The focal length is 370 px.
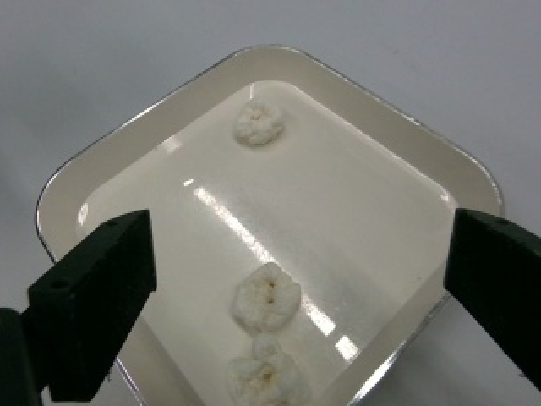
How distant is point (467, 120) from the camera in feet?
0.595

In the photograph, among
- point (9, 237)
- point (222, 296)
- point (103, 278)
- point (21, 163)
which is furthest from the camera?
point (21, 163)

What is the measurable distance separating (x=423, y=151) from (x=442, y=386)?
93mm

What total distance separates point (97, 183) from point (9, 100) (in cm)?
10.0

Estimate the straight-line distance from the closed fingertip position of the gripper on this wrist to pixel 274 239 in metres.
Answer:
0.044

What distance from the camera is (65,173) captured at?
0.163 m

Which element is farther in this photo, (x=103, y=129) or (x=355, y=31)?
(x=355, y=31)

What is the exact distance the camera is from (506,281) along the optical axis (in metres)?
0.076

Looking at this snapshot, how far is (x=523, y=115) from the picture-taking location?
0.591ft

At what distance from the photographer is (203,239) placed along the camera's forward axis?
15.8 centimetres

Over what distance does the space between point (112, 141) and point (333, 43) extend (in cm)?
14.0

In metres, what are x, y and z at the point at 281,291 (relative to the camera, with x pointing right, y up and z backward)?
(0.004, -0.032, -0.134)

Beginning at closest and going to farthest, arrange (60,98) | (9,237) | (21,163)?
(9,237)
(21,163)
(60,98)

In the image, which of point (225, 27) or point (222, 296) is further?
point (225, 27)

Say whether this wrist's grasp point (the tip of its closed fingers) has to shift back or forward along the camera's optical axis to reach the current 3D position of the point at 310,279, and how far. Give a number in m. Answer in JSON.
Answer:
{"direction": "forward", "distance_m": 0.032}

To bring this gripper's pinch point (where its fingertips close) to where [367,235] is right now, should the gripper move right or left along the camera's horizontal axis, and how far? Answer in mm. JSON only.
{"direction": "right", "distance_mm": 33}

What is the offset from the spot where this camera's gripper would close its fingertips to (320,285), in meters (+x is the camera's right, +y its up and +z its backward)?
(0.012, -0.025, -0.031)

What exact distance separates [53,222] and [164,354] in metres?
0.075

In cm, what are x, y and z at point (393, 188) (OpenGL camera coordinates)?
(5.4, 0.6, -16.3)

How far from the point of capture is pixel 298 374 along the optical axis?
119 mm

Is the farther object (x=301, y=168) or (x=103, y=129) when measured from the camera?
(x=103, y=129)

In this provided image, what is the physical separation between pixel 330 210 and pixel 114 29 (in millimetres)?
199

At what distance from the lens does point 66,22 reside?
0.255 m

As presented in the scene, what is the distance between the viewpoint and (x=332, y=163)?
0.566ft

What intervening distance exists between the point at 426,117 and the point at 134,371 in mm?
171

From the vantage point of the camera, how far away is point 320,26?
22.9 centimetres

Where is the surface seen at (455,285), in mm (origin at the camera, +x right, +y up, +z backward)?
(47, -21, -93)
